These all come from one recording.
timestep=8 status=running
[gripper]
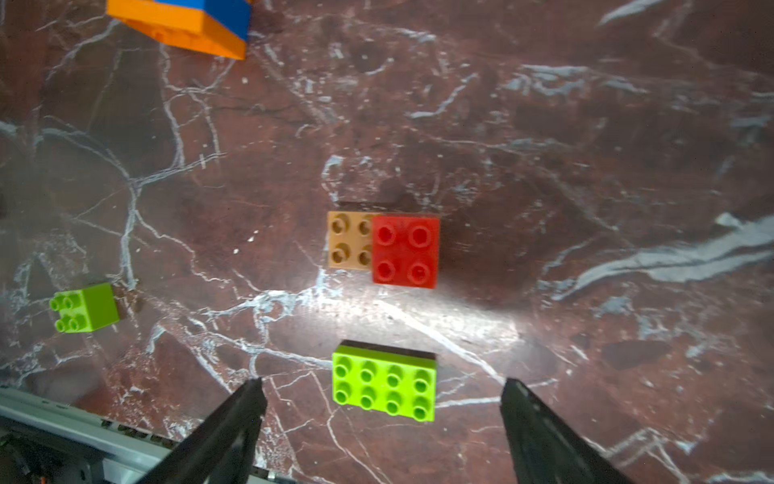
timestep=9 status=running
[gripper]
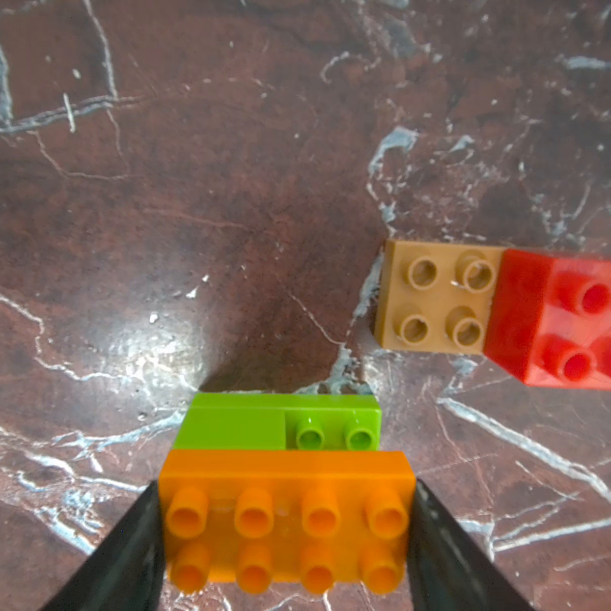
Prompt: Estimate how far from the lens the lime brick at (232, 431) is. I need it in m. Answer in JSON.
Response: {"answer_m": 0.098}

